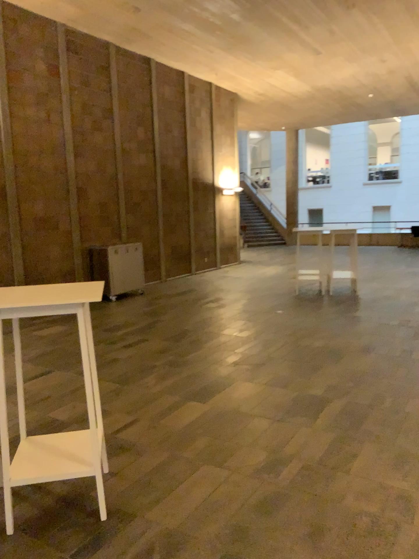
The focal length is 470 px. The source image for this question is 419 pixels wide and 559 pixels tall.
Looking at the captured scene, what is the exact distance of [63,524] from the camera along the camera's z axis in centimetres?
239

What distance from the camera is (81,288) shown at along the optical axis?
94.5 inches

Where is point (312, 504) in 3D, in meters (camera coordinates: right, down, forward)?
(0.54, 1.20, 2.47)

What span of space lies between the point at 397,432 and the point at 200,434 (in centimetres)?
136

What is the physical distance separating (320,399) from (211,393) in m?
0.91

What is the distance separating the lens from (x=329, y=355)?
4.86 metres

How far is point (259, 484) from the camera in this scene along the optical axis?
8.73 feet

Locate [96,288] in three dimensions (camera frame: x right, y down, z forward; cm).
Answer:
(-59, 5, 240)

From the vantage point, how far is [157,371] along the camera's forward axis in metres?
4.57

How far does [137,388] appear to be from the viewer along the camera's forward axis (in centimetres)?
415

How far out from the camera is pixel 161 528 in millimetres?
2336

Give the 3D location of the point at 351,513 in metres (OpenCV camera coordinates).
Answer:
(0.72, 1.21, 2.40)

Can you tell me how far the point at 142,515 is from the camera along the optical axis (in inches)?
96.1

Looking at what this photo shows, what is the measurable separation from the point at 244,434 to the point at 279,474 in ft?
1.75

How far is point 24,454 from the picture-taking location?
2518mm

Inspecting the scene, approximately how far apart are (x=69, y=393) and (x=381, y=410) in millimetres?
2587
